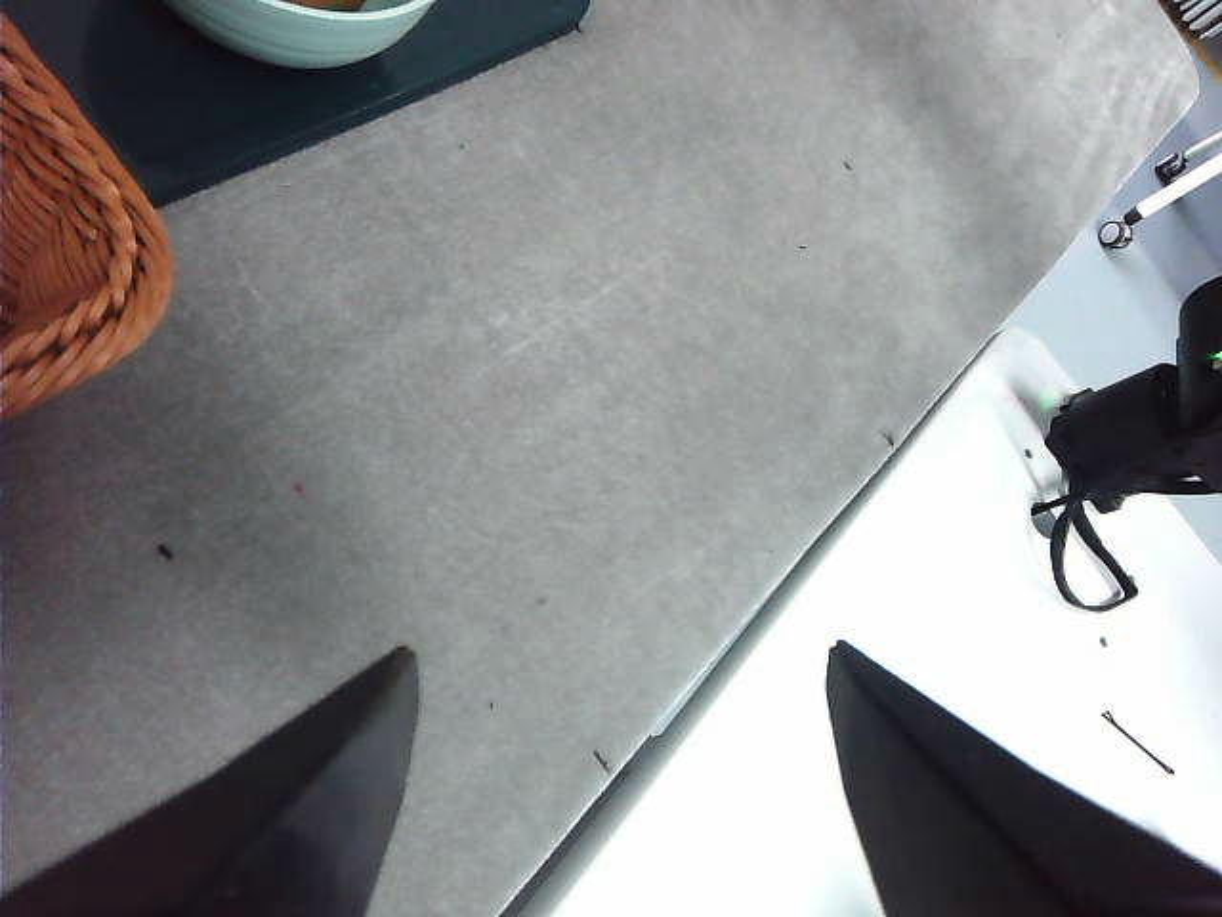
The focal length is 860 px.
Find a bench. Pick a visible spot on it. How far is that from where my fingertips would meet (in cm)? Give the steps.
Where the fingertips would meet: at (632, 668), depth ~ 12.3 cm
Bench: at (573, 421), depth ~ 34.5 cm
Forward = object depth - fingertip depth = 34.5 - 12.3 = 22.2 cm
Right of the fingertips ~ -2.2 cm
Down from the fingertips ~ -4.5 cm
Distance = sqrt(forward**2 + right**2 + down**2) = sqrt(22.2**2 + (-2.2)**2 + (-4.5)**2) = 22.8 cm
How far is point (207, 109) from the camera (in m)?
0.307
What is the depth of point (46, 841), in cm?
22.7
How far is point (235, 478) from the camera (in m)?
0.277
